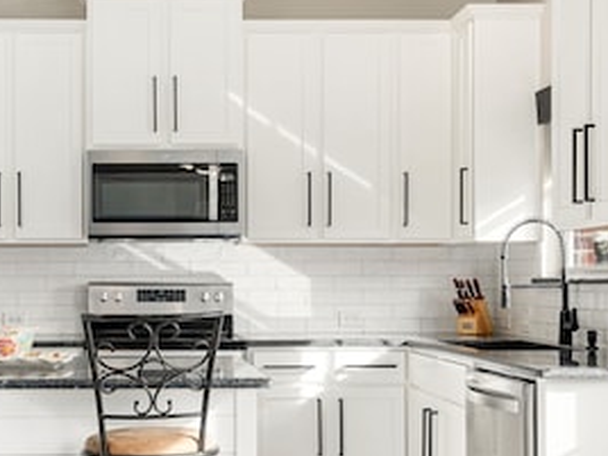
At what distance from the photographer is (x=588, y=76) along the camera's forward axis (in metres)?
4.15

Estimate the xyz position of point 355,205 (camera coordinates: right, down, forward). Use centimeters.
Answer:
(24, -11, 563)

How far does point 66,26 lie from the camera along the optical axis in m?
5.38

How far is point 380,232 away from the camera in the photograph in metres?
5.65

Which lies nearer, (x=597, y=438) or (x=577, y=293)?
(x=597, y=438)

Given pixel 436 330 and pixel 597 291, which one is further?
pixel 436 330

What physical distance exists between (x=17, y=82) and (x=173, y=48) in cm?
78

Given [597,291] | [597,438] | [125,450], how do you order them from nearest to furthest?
[125,450], [597,438], [597,291]

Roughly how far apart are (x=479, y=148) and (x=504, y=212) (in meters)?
0.32

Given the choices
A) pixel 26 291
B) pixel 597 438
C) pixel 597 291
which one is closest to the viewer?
pixel 597 438

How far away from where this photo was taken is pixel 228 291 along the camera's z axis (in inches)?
224

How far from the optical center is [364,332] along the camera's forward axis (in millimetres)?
5933

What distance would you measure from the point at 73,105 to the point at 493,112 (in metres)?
2.00

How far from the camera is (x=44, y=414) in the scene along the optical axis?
3335mm

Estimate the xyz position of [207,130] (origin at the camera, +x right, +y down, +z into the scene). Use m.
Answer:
(-0.46, -0.47, 5.40)

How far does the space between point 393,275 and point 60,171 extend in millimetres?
1827

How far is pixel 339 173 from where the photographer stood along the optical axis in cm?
563

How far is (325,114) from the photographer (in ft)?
18.4

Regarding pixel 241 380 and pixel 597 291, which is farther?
pixel 597 291

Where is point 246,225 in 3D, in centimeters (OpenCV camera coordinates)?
(-29, -1, 555)

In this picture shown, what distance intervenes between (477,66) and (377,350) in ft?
4.64

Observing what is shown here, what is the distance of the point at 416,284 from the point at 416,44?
124cm

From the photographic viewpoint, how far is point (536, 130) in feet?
18.1
